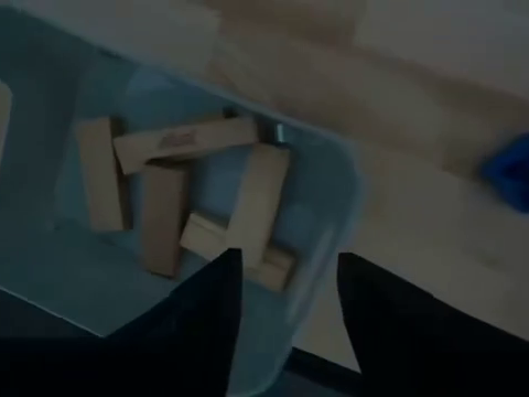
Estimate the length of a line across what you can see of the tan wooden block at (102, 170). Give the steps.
Real span: about 7.5 cm
Edge pixels: (96, 119), (110, 231)
Span in pixels = sqrt((110 - 96)^2 + (231 - 119)^2) = 113 px
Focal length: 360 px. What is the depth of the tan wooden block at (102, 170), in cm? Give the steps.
Depth = focal length * real span / span in pixels = 360 * 7.5 / 113 = 23.9 cm
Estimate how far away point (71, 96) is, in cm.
23.3
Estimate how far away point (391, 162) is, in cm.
21.9
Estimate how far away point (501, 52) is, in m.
0.196
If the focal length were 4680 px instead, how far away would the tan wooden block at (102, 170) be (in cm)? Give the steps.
Depth = focal length * real span / span in pixels = 4680 * 7.5 / 113 = 310.6 cm
